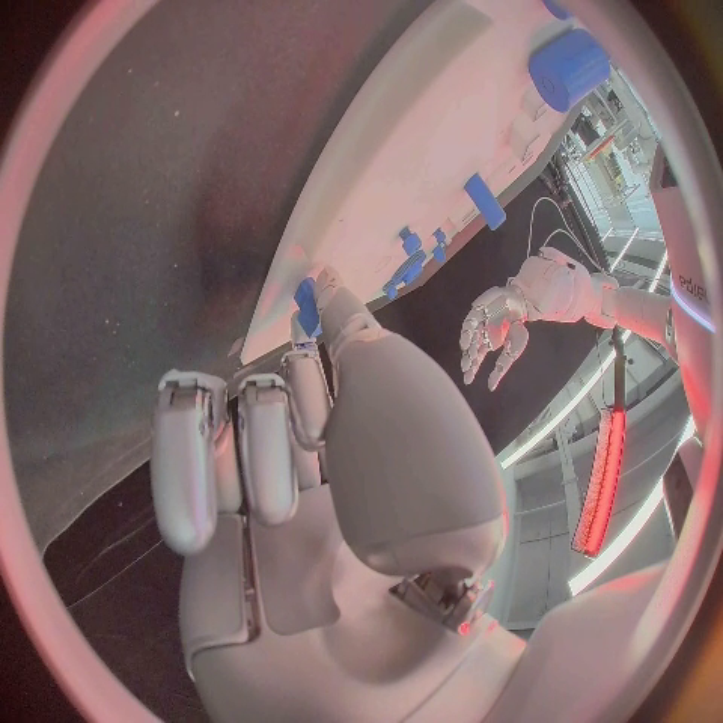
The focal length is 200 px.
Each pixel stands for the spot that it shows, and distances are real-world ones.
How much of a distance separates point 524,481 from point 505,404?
2521mm

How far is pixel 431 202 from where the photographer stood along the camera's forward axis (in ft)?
0.41

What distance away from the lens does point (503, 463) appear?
7.577ft

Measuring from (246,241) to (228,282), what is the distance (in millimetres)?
22

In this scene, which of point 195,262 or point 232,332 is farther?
point 232,332

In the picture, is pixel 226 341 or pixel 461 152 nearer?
pixel 461 152

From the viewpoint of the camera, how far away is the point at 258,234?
0.08 meters

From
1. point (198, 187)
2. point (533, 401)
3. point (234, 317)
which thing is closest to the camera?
point (198, 187)

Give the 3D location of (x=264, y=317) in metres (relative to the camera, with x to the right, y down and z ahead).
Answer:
(-0.066, -0.026, 0.140)

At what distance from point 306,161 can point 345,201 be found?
0.066ft

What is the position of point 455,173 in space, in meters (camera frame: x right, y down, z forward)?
(0.064, -0.095, 0.099)

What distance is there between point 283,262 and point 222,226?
41mm

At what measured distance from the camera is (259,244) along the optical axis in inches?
3.29

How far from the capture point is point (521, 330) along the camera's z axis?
0.30 meters

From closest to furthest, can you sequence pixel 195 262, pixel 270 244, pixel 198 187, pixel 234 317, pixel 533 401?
pixel 198 187 < pixel 195 262 < pixel 270 244 < pixel 234 317 < pixel 533 401

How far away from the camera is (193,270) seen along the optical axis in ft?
0.21

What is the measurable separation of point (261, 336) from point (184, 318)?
0.277ft

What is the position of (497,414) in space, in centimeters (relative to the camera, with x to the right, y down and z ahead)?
(99.2, 29.9, 118.3)

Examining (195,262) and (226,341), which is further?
(226,341)

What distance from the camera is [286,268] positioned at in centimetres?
10.6

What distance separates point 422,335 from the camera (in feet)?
3.82

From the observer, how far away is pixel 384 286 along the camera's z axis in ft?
1.00

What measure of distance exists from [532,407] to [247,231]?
5.397ft
